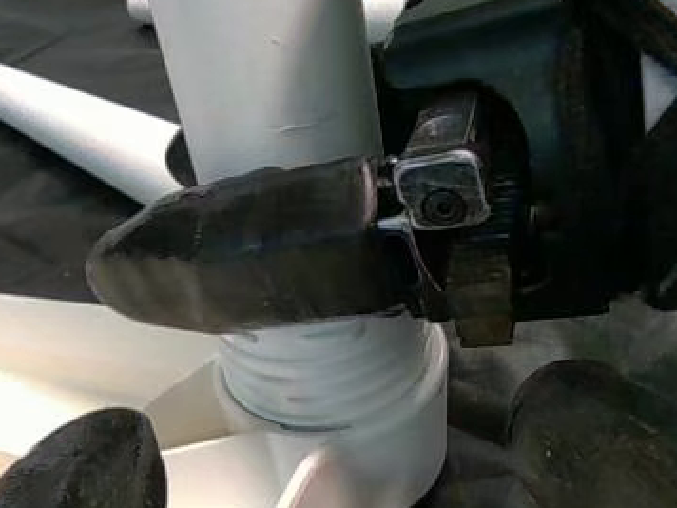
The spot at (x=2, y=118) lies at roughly 37.8 cm from the camera.
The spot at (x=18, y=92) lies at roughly 36.3 cm from the camera.
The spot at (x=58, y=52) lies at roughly 44.5 cm from the camera.
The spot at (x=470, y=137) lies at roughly 10.5 cm from the camera.
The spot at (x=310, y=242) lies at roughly 11.3 cm from the camera.
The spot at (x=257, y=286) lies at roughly 11.9 cm from the camera.
